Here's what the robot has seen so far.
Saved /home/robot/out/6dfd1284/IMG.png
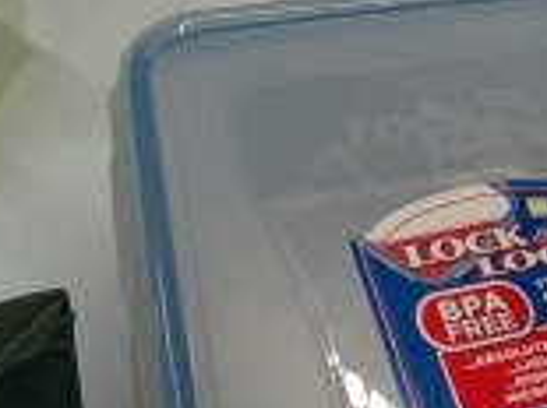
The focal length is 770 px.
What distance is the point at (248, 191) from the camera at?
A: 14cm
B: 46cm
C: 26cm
A: 14cm

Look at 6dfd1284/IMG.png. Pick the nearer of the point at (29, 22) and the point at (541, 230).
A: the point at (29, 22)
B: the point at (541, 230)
B: the point at (541, 230)

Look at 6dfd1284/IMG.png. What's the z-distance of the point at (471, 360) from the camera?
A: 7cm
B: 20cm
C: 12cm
C: 12cm

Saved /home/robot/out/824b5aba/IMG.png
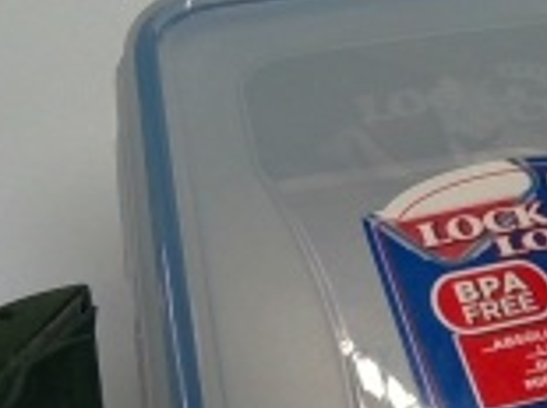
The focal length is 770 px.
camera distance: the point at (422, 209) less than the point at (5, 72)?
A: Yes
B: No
A: Yes

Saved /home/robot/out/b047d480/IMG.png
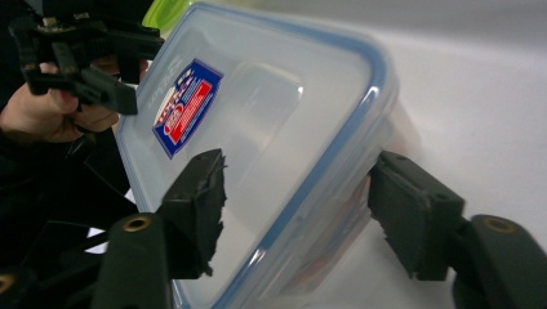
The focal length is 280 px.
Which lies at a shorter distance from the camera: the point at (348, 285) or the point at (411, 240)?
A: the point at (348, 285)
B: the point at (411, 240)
B: the point at (411, 240)

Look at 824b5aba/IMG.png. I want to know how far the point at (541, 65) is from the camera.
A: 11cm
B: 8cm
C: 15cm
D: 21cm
C: 15cm

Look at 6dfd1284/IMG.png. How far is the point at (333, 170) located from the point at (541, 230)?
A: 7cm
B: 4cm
B: 4cm

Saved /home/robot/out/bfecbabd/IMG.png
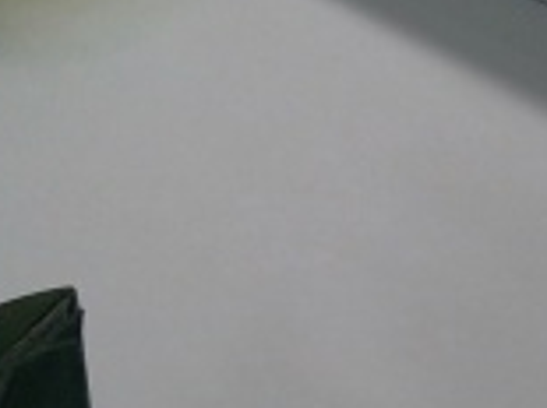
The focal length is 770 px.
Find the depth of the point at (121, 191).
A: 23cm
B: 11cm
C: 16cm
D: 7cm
A: 23cm

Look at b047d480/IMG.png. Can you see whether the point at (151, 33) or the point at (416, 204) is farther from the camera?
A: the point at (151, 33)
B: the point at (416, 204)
A: the point at (151, 33)

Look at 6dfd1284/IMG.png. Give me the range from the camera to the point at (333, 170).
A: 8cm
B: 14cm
B: 14cm

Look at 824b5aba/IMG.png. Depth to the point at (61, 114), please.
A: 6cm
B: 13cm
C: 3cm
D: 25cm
D: 25cm

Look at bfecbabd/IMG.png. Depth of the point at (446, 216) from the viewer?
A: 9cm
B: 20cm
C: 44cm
B: 20cm

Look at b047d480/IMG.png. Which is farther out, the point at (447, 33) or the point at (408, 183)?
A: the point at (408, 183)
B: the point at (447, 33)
B: the point at (447, 33)

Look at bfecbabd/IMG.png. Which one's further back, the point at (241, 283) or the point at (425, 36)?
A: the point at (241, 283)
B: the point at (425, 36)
B: the point at (425, 36)

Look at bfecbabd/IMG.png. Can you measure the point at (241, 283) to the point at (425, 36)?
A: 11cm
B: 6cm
A: 11cm

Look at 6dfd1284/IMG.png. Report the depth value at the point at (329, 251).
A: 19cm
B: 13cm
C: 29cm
B: 13cm

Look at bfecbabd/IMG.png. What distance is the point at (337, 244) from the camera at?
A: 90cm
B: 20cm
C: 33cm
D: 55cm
B: 20cm

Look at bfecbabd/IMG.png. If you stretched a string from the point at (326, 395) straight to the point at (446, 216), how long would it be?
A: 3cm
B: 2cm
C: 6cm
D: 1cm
C: 6cm

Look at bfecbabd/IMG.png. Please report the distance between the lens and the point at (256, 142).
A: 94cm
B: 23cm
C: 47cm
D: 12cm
B: 23cm

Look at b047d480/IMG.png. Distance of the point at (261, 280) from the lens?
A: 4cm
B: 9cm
B: 9cm

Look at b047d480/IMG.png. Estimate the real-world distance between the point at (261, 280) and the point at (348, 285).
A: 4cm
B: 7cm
B: 7cm

